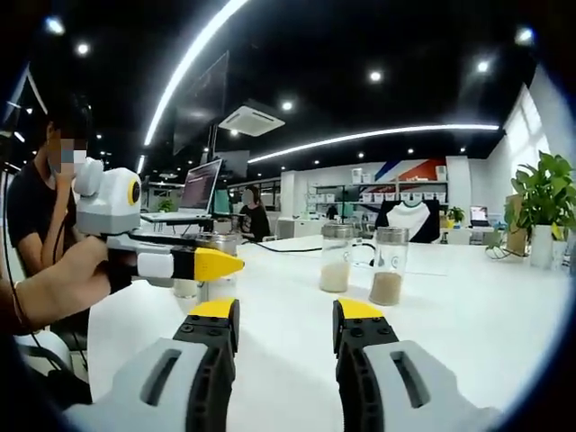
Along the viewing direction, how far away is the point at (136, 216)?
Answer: Roughly 16.4 cm from the viewpoint.
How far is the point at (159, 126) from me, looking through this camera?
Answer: Roughly 305.3 cm.
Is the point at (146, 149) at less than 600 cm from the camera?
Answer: yes
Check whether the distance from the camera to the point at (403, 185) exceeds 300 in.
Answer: no
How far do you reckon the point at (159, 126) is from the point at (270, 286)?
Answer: Estimated: 430.1 cm.
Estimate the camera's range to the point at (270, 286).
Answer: Looks like 34.3 cm.
